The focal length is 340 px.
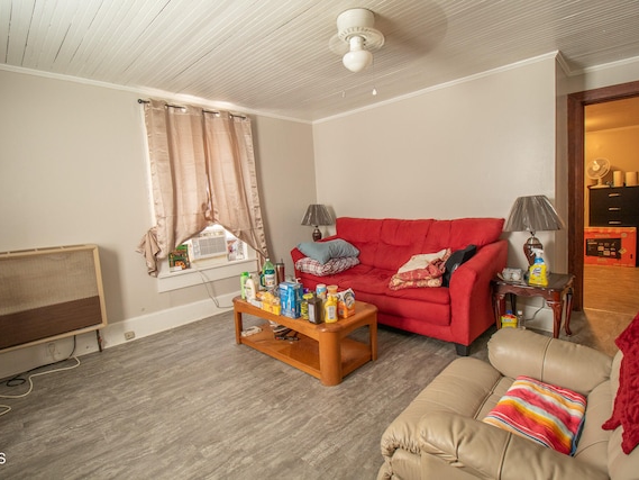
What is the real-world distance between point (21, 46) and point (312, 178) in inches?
125

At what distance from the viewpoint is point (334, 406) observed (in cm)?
205

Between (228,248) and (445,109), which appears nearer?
(445,109)

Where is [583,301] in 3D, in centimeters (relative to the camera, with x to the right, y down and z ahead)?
(284, 66, 357)

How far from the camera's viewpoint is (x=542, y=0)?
1.99 meters

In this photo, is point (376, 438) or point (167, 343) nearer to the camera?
point (376, 438)

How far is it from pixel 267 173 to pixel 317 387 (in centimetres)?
280

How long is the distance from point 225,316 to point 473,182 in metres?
2.97

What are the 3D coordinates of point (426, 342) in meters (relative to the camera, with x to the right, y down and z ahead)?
(0.91, 0.87, 2.86)

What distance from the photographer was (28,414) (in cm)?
217

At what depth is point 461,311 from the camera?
8.09ft

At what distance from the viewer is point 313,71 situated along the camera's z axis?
2.97 meters

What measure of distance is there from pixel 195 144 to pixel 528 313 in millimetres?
3657

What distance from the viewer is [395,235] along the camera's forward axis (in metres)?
3.70

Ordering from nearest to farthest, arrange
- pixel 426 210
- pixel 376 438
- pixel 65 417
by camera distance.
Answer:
pixel 376 438, pixel 65 417, pixel 426 210

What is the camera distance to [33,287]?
2.60m

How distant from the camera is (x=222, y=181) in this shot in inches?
149

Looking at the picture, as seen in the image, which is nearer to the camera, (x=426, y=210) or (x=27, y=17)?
(x=27, y=17)

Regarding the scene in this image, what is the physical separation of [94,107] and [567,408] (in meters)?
3.84

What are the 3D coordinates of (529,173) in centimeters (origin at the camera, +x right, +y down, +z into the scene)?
(187, -59, 296)

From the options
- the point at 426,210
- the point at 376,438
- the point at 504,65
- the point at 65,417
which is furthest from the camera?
the point at 426,210

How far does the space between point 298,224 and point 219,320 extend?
1.67 m

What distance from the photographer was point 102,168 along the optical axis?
3.09 m
